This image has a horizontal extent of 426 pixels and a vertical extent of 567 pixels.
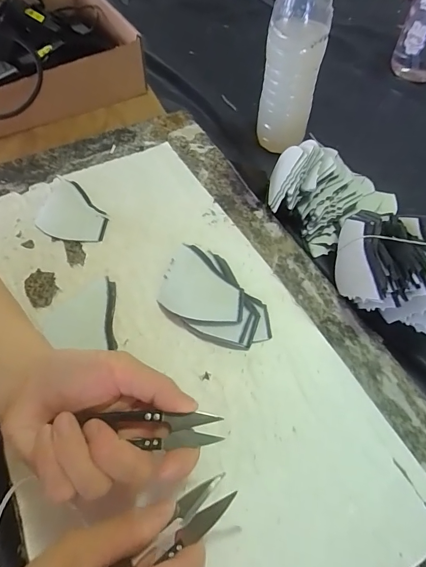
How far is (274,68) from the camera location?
416 mm

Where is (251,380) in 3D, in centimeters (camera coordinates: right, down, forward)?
(3.1, 7.8, 31.6)

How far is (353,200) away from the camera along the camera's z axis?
396mm

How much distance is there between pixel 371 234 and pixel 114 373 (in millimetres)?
242

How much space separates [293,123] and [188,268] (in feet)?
0.779

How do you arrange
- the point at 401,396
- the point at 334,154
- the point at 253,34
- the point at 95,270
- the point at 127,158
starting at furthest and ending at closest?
the point at 253,34 → the point at 127,158 → the point at 334,154 → the point at 95,270 → the point at 401,396

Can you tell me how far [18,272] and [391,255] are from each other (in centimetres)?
33.9

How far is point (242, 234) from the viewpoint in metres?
0.393

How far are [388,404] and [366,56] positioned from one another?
61.5 centimetres

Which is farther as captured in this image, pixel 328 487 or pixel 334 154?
pixel 334 154

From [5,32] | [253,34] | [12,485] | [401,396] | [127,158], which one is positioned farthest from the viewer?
[253,34]

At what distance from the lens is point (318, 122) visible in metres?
0.548

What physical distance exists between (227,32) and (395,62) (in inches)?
12.80

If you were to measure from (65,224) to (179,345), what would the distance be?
177 millimetres

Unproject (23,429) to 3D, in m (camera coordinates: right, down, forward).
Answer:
(-0.114, 0.087, 0.235)

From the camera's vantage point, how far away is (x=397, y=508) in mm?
268

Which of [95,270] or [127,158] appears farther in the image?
[127,158]

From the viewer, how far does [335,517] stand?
26.3cm

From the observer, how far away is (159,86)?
0.577 meters

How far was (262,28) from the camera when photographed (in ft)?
2.294

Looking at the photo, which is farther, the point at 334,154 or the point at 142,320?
the point at 334,154

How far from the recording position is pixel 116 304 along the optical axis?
0.349 m

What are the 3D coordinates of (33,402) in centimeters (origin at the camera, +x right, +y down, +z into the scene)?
(-10.9, 7.1, 23.7)
